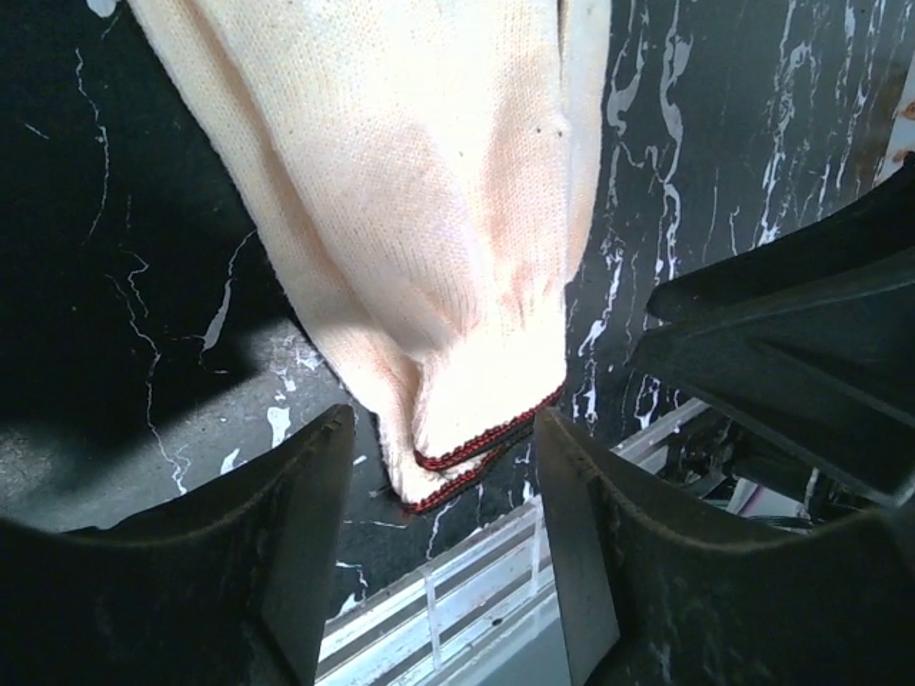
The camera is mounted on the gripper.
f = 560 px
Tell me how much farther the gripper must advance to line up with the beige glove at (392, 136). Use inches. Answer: 2.1 inches.
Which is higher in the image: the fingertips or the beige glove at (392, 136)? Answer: The beige glove at (392, 136).
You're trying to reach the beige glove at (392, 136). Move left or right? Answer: Left.
